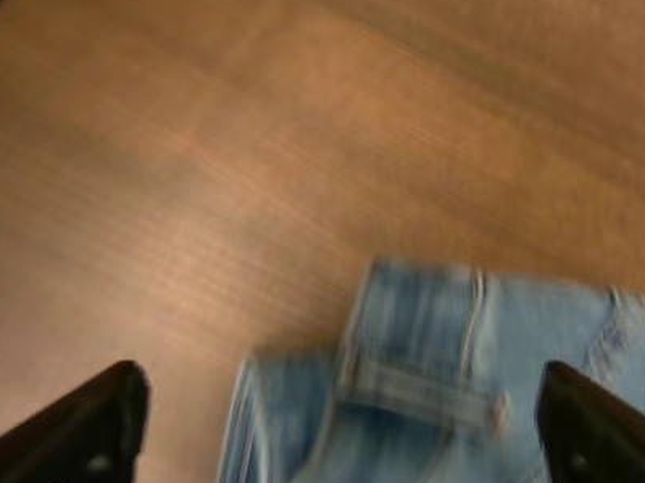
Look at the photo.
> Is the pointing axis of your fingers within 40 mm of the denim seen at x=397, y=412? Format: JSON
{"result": false}
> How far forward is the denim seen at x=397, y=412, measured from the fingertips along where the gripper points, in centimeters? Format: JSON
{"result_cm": 7.4}
